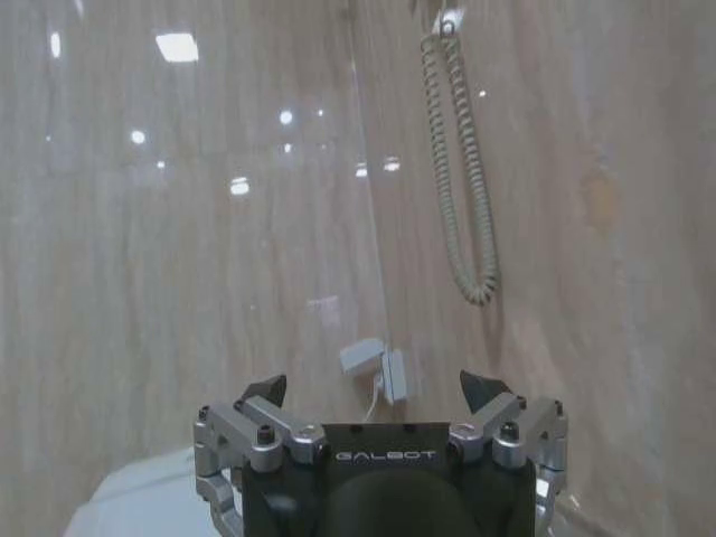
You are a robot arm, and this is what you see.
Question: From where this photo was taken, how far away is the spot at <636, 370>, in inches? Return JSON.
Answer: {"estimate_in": 9.7}

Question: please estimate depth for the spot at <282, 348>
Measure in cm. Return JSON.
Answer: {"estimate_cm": 100.1}

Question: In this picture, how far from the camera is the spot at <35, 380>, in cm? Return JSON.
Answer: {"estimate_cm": 87.0}

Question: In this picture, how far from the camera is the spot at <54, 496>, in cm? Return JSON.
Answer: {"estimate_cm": 83.9}

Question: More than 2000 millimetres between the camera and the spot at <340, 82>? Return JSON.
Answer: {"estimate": false}

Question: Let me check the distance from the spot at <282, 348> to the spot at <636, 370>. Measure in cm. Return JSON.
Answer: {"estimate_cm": 85.8}

